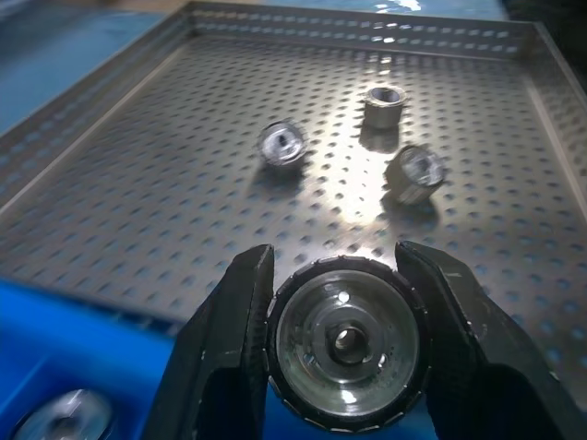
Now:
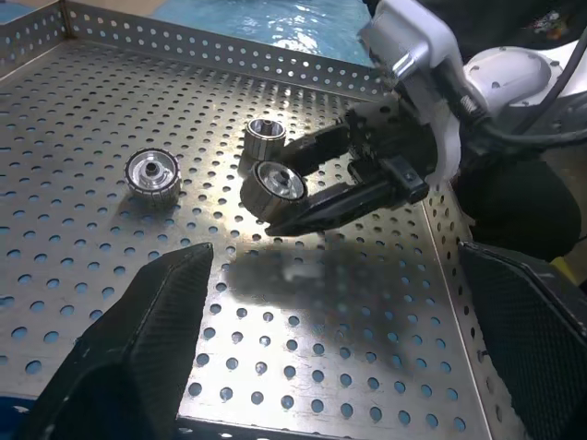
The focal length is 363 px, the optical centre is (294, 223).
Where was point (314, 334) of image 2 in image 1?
hidden
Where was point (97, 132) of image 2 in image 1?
[226, 114]
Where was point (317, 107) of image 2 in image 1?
[432, 72]
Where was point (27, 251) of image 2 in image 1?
[184, 217]
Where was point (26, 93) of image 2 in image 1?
[167, 87]
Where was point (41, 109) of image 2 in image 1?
[181, 98]
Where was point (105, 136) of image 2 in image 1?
[233, 117]
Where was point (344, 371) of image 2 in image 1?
hidden
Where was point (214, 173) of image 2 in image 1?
[335, 144]
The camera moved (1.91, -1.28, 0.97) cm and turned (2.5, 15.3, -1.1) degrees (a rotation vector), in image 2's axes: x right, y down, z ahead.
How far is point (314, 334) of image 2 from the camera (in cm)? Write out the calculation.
Same point in image 1: hidden, so can't triangulate
Depth by eye ≈ 20.7 cm
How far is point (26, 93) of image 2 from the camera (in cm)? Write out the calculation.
Same point in image 1: (167, 87)
Lens distortion: too large to triangulate
Depth by eye ≈ 33.1 cm
